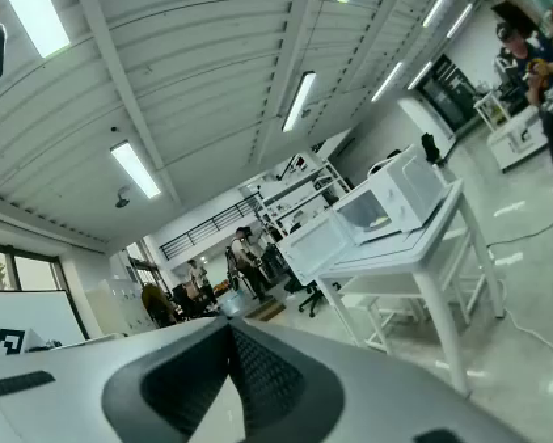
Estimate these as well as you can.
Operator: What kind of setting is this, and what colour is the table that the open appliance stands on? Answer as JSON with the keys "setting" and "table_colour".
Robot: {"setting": "indoor workshop or lab", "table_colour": "white"}
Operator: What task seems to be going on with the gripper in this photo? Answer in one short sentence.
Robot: The gripper seems to be near an open microwave, perhaps to put something in, take something out or close the door.
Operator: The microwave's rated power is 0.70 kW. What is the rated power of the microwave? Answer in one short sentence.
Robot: The microwave's rated power is 0.70 kW.
Operator: What's the range from the camera to the spot at pixel 258,307? Answer in a sentence.
Robot: Measured from the camera, the spot at pixel 258,307 is 316 cm away.
Operator: What's the length of the vector from the microwave at pixel 396,194 to the spot at pixel 274,75? Answer in a sentence.
Robot: The real-world distance between the microwave at pixel 396,194 and the spot at pixel 274,75 is approximately 253 cm.
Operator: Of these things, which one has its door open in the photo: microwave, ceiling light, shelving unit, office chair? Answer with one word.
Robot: Microwave
Operator: Which sits further from the lens, the microwave at pixel 396,194 or the spot at pixel 172,53? Answer in a sentence.
Robot: For the spot at pixel 172,53 versus the microwave at pixel 396,194, the deeper object is the spot at pixel 172,53.
